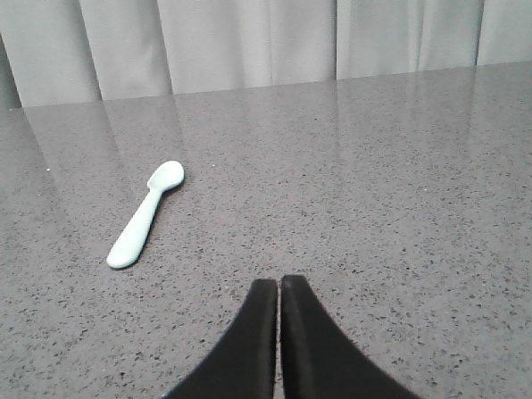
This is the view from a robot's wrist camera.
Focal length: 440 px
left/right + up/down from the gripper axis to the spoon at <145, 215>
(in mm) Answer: left 100 millimetres, down 75 millimetres
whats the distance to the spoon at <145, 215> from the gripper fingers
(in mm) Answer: ~260 millimetres
